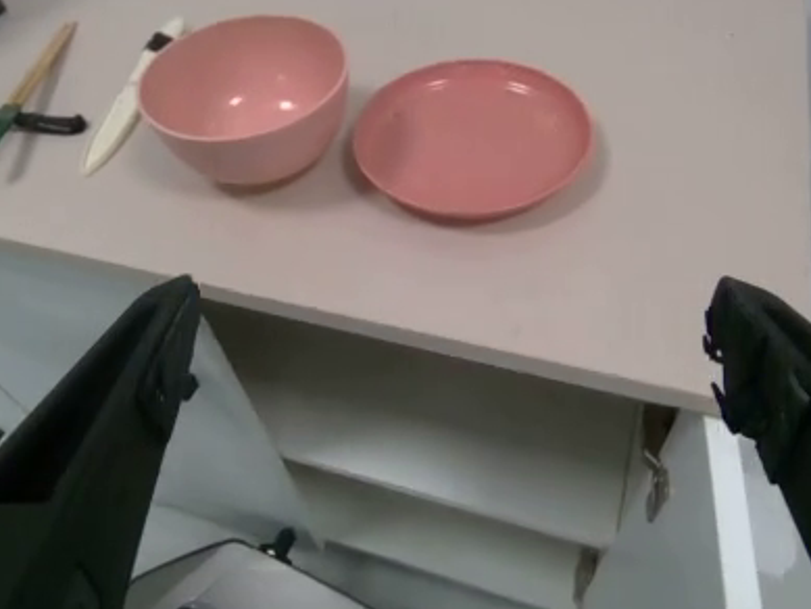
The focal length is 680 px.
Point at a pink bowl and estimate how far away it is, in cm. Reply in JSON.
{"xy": [242, 86], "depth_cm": 51.5}
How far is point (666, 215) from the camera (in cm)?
43.5
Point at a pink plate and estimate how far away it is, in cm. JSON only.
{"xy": [474, 130], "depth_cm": 50.0}
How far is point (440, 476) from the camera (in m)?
0.726
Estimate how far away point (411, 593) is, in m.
1.050
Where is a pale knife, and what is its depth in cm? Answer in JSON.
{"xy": [113, 130], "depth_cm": 53.4}
